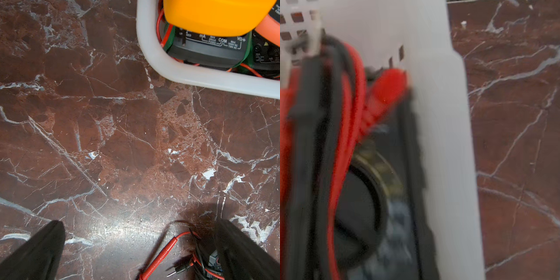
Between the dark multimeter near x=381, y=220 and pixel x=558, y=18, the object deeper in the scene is pixel x=558, y=18.
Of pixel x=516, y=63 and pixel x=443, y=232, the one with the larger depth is pixel x=516, y=63.
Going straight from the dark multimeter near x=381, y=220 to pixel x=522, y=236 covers 14.9 cm.
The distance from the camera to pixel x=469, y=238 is 11.3 cm.
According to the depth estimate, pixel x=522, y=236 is 22.7 cm from the camera.
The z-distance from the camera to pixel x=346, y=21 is 15.0 cm.
